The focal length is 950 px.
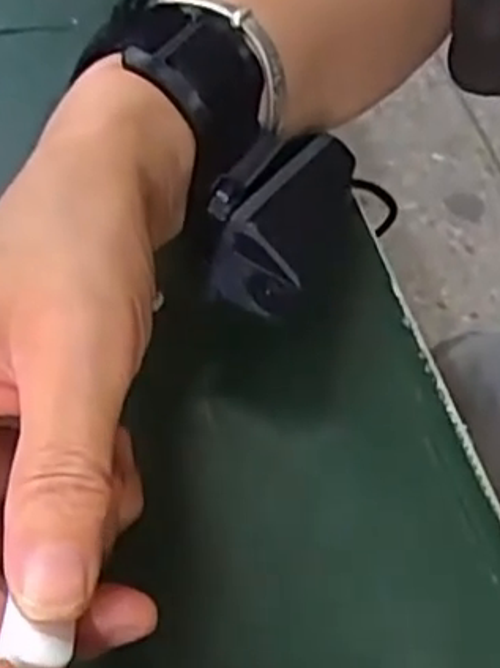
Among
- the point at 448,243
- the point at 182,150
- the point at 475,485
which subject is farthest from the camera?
the point at 448,243

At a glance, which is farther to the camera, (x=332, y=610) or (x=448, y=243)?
(x=448, y=243)

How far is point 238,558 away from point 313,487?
0.109 feet

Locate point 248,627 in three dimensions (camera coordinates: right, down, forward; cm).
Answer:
(0.0, 8.6, 27.2)

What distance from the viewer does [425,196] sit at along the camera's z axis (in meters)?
1.32

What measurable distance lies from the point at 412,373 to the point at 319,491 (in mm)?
53

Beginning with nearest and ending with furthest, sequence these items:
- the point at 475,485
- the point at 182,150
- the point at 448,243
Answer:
1. the point at 182,150
2. the point at 475,485
3. the point at 448,243

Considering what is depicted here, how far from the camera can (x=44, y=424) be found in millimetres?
195

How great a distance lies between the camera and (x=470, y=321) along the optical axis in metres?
1.17

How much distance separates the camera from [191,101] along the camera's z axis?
272mm

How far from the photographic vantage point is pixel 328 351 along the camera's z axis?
0.32 metres

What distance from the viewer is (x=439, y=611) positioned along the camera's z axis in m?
0.28

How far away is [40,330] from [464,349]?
0.38 meters

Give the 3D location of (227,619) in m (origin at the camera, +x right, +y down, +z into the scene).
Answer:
(-0.006, 0.084, 0.272)

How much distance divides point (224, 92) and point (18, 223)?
0.09 m

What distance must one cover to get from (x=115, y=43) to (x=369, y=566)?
0.547 ft

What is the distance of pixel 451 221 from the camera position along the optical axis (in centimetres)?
123.4

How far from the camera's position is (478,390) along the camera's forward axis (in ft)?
1.68

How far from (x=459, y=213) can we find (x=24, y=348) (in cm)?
109.7

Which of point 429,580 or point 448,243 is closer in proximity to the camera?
point 429,580

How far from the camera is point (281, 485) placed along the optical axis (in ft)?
0.96

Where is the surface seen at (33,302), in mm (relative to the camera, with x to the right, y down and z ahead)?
(-47, -7, 207)
